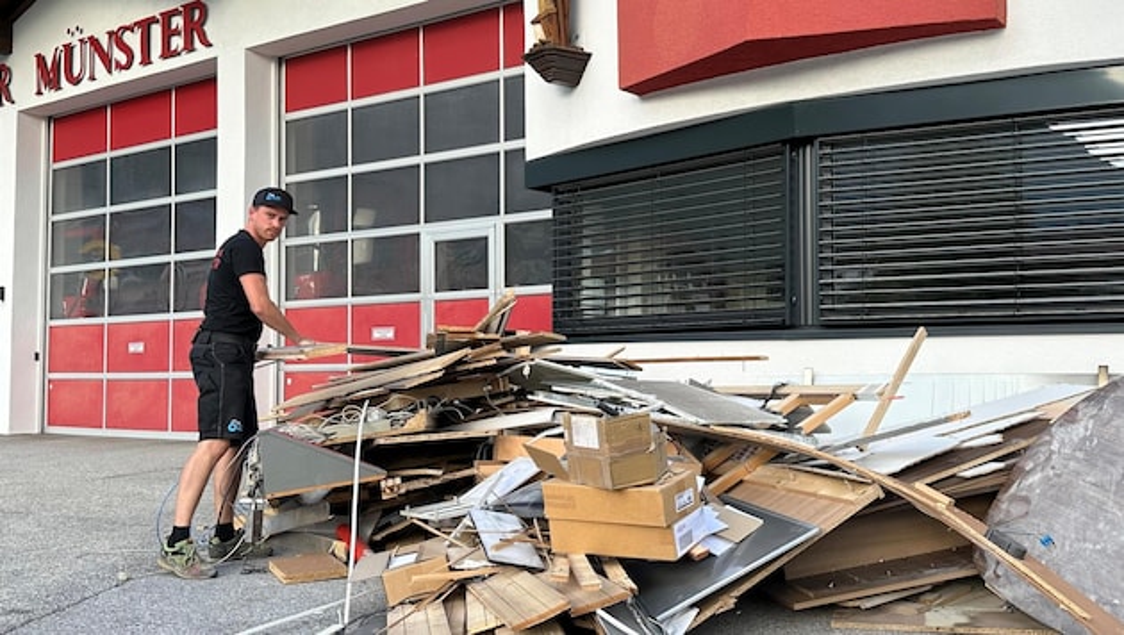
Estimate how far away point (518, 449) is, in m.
4.664
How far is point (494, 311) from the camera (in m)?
5.072
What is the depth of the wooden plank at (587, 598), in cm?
318.0
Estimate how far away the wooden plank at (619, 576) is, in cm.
333.3
